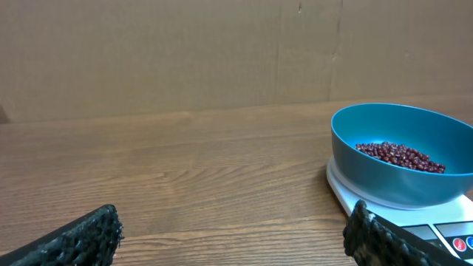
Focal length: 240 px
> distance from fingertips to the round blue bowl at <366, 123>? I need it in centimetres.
34.4 centimetres.
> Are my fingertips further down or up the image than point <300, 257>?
Up.
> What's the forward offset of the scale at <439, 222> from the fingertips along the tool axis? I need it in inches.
5.0 inches.
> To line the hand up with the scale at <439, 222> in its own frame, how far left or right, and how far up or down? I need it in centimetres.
23.0 centimetres to the right; 13.7 centimetres down.
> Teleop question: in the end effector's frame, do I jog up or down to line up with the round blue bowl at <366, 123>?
Down.
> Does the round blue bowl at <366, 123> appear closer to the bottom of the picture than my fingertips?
No.
